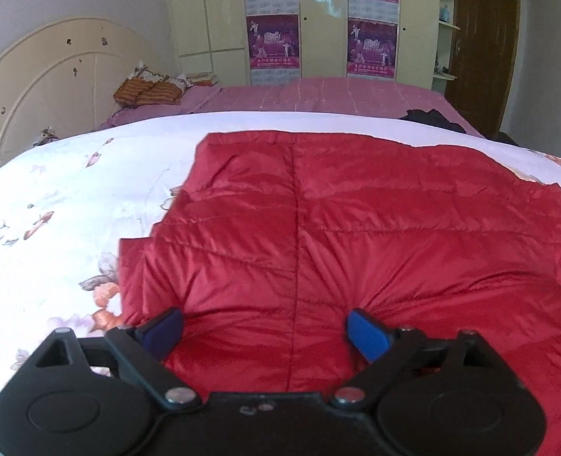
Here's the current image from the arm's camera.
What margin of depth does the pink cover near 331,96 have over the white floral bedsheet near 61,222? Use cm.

approx. 104.5 cm

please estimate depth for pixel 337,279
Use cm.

approx. 15.9 cm

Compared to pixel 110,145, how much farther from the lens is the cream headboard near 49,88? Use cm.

approx. 40.2 cm

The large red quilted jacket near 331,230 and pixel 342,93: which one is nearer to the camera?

the large red quilted jacket near 331,230

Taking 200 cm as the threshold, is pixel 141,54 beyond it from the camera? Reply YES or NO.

NO

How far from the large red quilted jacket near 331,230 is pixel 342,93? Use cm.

approx. 136.2 cm

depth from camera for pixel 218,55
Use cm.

approx. 188.0 cm

